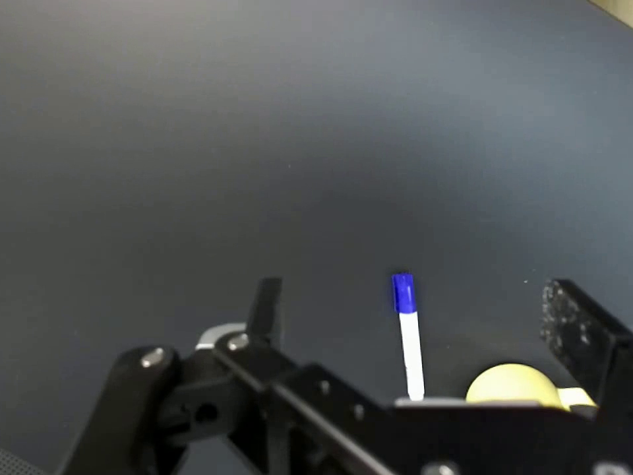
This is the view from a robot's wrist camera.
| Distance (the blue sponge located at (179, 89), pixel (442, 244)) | Can't see any blue sponge |
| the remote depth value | Not found |
